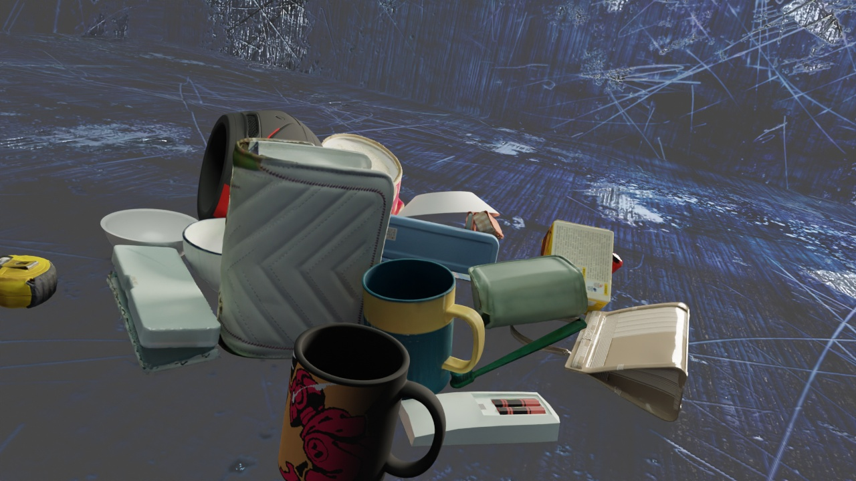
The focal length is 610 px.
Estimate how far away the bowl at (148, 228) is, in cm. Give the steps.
Edge pixels: (100, 221), (182, 233)
Physical span ≈ 9.9 cm
Apparent span = sqrt((182 - 100)^2 + (233 - 221)^2) = 83 px
Distance from the camera = focal length * physical span / apparent span = 610 * 9.9 / 83 = 72.8 cm
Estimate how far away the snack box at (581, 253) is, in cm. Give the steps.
Edge pixels: (588, 226), (589, 310)
Physical span ≈ 11.4 cm
Apparent span = sqrt((589 - 588)^2 + (310 - 226)^2) = 84 px
Distance from the camera = focal length * physical span / apparent span = 610 * 11.4 / 84 = 82.8 cm
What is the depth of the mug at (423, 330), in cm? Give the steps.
Edge pixels: (382, 262), (462, 375)
Physical span ≈ 12.6 cm
Apparent span = sqrt((462 - 382)^2 + (375 - 262)^2) = 138 px
Distance from the camera = focal length * physical span / apparent span = 610 * 12.6 / 138 = 55.7 cm
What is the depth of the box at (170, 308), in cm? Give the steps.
Edge pixels: (139, 245), (186, 364)
Physical span ≈ 12.6 cm
Apparent span = sqrt((186 - 139)^2 + (364 - 245)^2) = 128 px
Distance from the camera = focal length * physical span / apparent span = 610 * 12.6 / 128 = 60.0 cm
